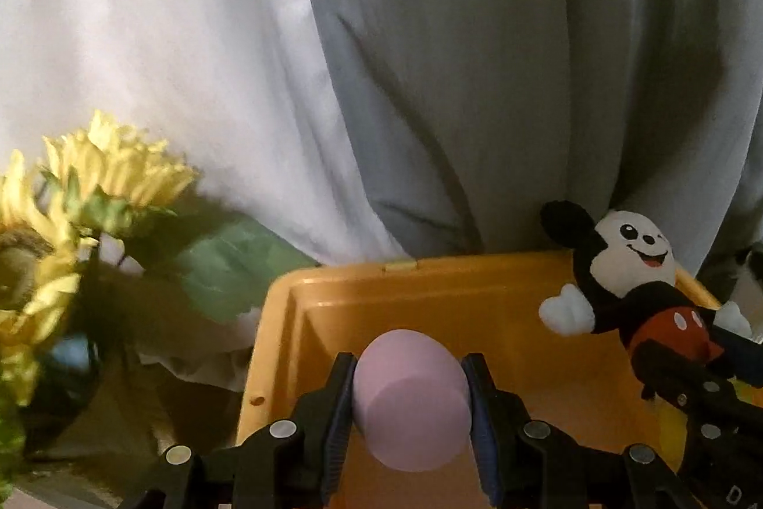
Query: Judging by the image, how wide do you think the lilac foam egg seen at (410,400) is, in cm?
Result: 3.2
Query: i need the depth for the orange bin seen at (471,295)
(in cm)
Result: 22.2
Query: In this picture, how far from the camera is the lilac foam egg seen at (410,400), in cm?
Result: 9.1
